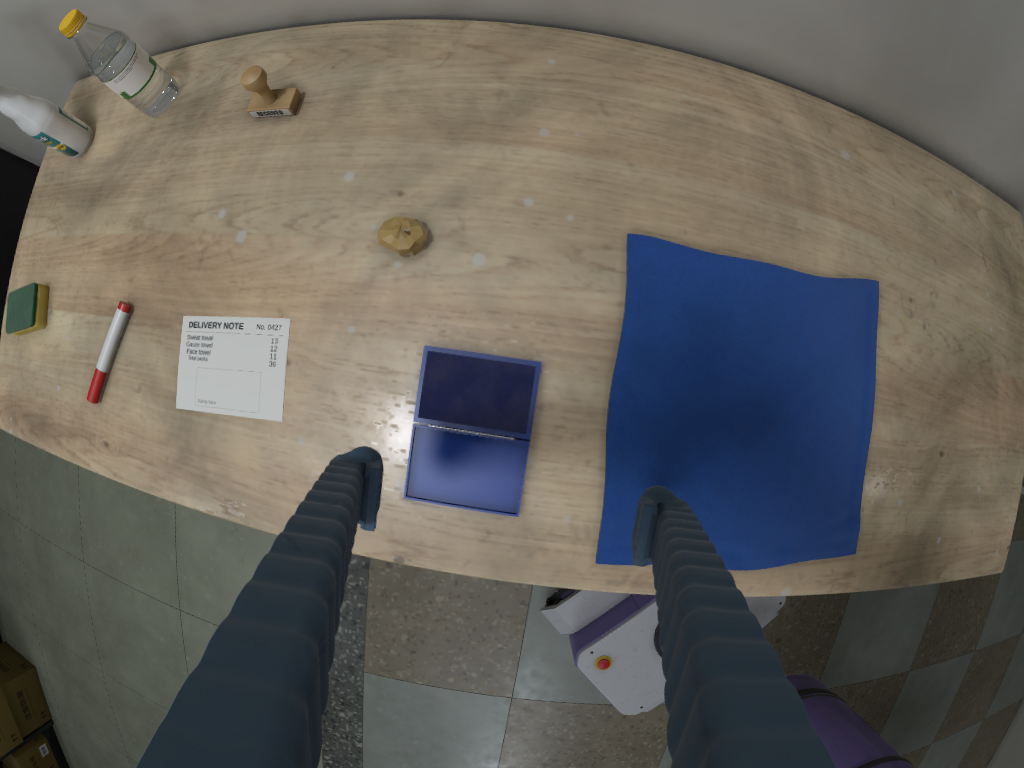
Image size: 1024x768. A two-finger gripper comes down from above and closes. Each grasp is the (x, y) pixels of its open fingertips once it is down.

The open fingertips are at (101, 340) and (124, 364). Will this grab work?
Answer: Yes

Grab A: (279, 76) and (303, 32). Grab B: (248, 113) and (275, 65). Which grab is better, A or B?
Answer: B

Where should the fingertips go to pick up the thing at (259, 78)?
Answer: [[238, 97], [286, 75]]

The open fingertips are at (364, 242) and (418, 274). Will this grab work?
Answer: No

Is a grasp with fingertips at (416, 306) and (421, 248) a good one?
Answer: No

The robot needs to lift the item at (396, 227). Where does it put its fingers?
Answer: [[399, 267], [408, 213]]

